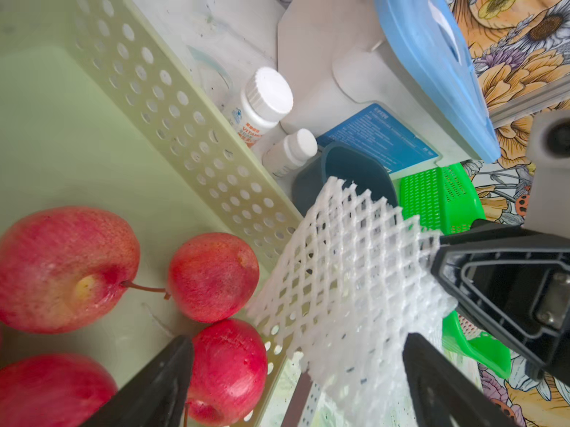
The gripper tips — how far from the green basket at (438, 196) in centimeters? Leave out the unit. 40.4
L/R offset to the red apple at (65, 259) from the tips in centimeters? 11.4 to the left
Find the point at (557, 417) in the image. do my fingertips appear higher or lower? higher
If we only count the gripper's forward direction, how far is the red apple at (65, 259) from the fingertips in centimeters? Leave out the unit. 3.3
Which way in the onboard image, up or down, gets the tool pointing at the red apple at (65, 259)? up
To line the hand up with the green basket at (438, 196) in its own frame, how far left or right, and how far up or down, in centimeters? 23.4 to the right; 7.9 down
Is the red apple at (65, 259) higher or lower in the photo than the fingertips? higher
